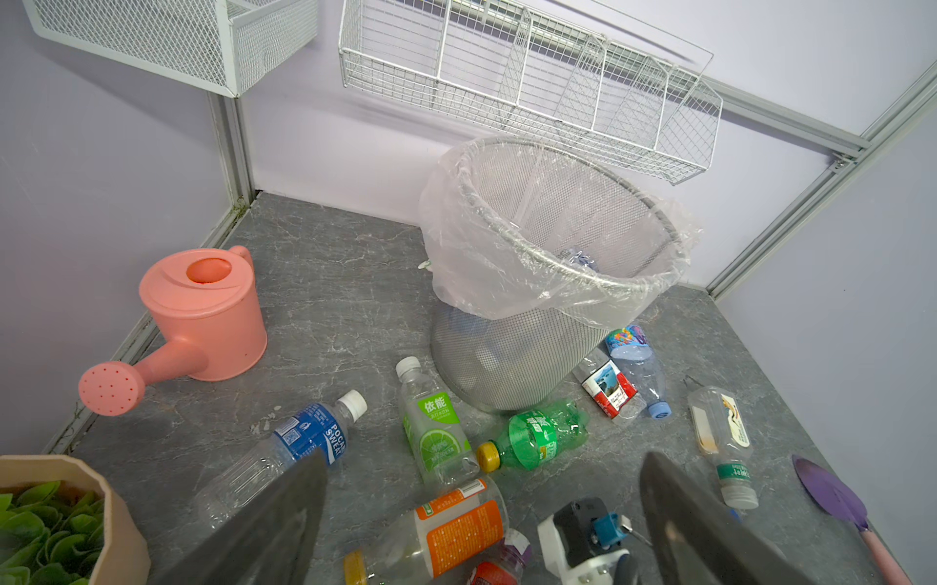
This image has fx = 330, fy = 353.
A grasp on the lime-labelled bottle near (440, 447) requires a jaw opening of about 2.5 inches.
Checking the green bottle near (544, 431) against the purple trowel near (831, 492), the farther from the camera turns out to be the purple trowel.
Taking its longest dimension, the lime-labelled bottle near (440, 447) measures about 6.3 inches.
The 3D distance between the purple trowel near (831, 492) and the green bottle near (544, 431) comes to 20.7 inches.
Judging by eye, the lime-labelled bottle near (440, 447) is 14.5 inches from the camera.
